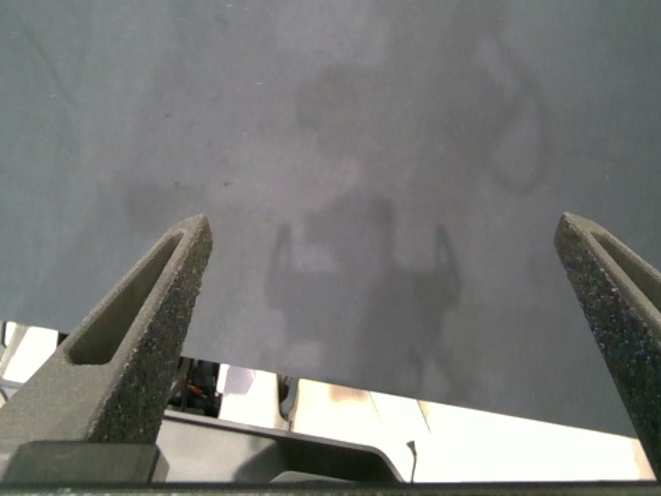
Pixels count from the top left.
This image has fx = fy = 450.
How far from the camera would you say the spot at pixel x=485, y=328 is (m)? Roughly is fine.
0.31 metres

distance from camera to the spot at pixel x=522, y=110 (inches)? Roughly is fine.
11 inches

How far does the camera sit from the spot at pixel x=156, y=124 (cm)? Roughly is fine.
30 centimetres

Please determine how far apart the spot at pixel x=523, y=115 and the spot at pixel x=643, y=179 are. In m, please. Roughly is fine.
0.09 metres

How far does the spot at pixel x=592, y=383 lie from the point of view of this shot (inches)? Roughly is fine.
12 inches

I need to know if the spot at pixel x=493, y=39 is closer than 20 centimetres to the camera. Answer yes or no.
no

